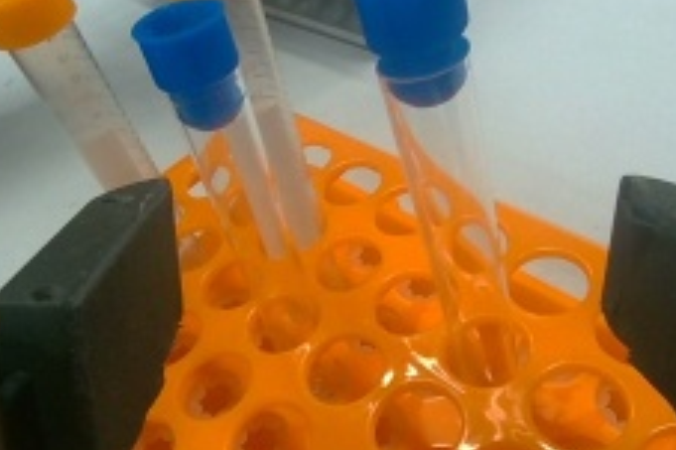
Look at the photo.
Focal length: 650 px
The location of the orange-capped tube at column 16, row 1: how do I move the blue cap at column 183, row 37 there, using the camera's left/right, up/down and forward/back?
Left: 1.7 in, then up: 0.7 in, then forward: 1.2 in
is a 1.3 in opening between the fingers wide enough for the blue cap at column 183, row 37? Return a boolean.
True
